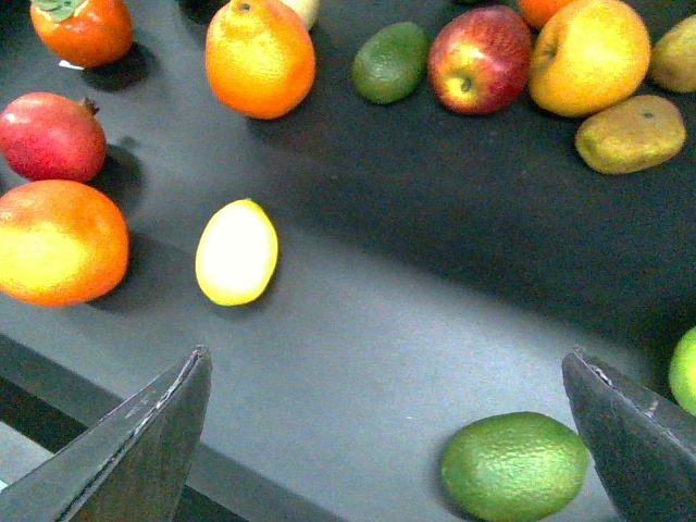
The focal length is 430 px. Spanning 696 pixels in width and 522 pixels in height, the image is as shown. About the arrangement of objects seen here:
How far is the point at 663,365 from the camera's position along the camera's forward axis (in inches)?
10.98

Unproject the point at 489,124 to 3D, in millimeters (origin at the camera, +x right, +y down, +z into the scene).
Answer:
(122, -122, 370)

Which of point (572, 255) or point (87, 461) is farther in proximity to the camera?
point (572, 255)

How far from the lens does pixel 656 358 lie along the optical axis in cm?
28.1

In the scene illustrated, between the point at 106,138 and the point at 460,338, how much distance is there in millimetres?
378

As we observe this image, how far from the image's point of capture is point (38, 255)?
11.15 inches

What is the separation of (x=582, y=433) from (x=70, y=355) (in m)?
0.36

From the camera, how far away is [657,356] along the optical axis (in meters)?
0.28

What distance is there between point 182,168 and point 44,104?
114 mm

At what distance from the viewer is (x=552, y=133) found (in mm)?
359

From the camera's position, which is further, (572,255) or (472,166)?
(472,166)

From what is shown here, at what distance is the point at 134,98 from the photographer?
43.6 cm

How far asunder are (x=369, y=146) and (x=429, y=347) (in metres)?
0.18

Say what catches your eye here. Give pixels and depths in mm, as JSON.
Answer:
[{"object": "red-orange fruit", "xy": [60, 243], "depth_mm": 288}, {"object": "dimpled green lime", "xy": [513, 465], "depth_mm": 225}, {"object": "shelf", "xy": [435, 315], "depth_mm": 309}, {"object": "lemon", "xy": [235, 251], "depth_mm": 297}]

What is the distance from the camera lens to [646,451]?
76 millimetres

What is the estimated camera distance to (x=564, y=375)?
0.10 meters

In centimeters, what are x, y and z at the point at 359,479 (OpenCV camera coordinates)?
(0.8, 13.6, 27.7)
